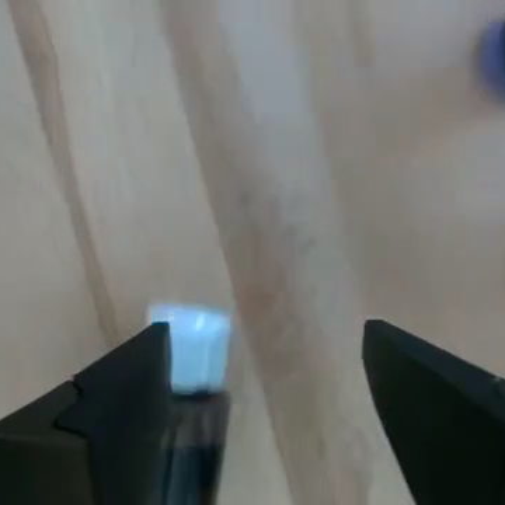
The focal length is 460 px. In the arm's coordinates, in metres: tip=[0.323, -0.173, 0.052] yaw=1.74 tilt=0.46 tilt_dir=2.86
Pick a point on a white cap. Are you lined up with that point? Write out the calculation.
White cap: pixel (188, 345)
Going straight down, the gripper lands at: (220, 319)
Gap right in the picture ≈ -0.012 m
Gap up in the picture ≈ -0.008 m
Picture right, in the arm's axes = (cos(yaw), sin(yaw)) = (cos(1.74), sin(1.74)) = (-0.168, 0.986)
Picture up, in the arm's axes = (-sin(yaw), cos(yaw)) = (-0.986, -0.168)
Move = gap right × picture right + gap up × picture up = -0.012 × (-0.168, 0.986) + (-0.008) × (-0.986, -0.168) = (0.010, -0.010) m
New position = tip + move = (0.323, -0.173) + (0.010, -0.010) = (0.333, -0.183) m
Distance to move = √(0.010² + (-0.010)²) = 0.014 m
Lined up (within 0.02 m)? 0.014 < 0.02, so yes
